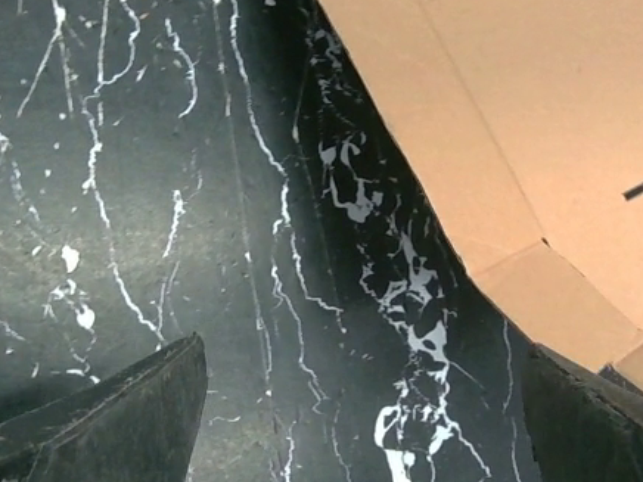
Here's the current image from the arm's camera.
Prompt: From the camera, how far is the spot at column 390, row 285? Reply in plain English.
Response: From where the picture was taken, the spot at column 390, row 285 is about 292 mm away.

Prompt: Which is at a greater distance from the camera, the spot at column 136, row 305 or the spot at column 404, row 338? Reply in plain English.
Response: Comparing the spot at column 136, row 305 with the spot at column 404, row 338, the object at greater depth is the spot at column 404, row 338.

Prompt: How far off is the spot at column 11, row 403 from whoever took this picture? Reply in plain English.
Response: Relative to the camera, the spot at column 11, row 403 sits at a depth of 196 mm.

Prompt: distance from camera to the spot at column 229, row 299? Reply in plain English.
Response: The distance from the camera to the spot at column 229, row 299 is 244 mm.

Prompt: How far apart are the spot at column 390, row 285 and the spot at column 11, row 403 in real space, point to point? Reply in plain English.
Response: The spot at column 390, row 285 and the spot at column 11, row 403 are 171 mm apart.

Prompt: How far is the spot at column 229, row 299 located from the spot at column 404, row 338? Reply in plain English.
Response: Taking depth into account, the spot at column 229, row 299 and the spot at column 404, row 338 are 98 mm apart.

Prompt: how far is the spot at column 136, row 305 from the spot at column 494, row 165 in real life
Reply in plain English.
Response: The real-world distance between the spot at column 494, row 165 and the spot at column 136, row 305 is approximately 162 mm.

